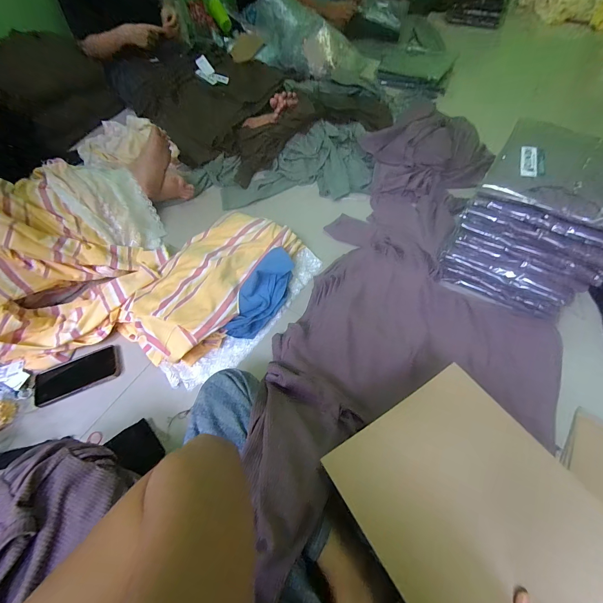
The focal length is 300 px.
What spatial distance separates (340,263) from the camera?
0.738 metres

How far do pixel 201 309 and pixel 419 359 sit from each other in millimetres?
458

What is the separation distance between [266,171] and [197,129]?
0.296 metres

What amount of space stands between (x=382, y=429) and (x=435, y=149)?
2.795 feet

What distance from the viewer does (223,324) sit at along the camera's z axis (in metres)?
0.624

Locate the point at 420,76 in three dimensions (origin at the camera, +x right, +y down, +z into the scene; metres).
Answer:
(0.512, -0.964, 1.277)

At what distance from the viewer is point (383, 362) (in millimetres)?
615

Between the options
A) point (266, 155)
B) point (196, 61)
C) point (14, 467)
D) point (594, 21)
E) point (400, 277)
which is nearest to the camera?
point (14, 467)

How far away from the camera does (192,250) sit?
0.729 m

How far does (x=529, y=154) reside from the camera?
584 mm

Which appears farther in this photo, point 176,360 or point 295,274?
point 295,274

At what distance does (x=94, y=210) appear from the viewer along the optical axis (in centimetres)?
76.7

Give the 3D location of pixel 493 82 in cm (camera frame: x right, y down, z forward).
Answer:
(83.7, -95.5, 129.5)

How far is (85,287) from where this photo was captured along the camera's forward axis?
0.749m

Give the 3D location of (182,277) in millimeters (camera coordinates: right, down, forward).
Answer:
(-274, -55, 684)

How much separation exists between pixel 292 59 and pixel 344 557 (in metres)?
1.677

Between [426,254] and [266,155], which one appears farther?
[266,155]

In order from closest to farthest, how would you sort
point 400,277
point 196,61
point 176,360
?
1. point 176,360
2. point 400,277
3. point 196,61

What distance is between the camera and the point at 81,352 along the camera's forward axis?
0.673 metres

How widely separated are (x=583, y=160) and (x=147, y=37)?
1416mm

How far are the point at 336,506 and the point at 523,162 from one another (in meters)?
0.697

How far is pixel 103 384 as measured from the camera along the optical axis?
629 mm

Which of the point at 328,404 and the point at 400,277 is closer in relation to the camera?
the point at 328,404
